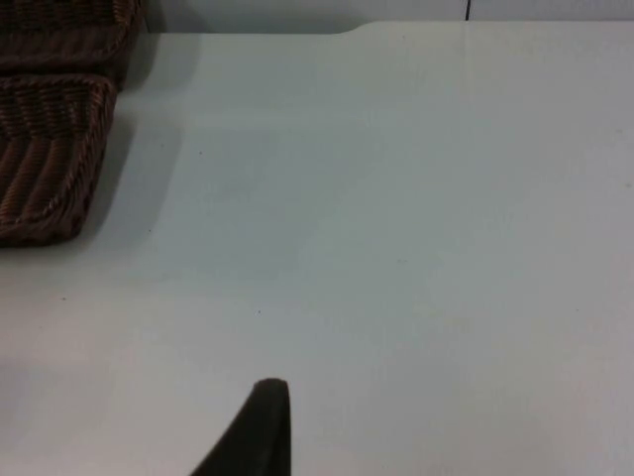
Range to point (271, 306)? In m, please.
0.470 meters

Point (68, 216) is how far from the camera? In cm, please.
49.1 centimeters

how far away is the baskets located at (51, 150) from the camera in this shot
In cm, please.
58.9 centimeters

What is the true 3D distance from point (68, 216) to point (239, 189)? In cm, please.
14.8 centimeters

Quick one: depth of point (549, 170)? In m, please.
0.549 meters

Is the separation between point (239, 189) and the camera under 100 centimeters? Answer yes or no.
yes

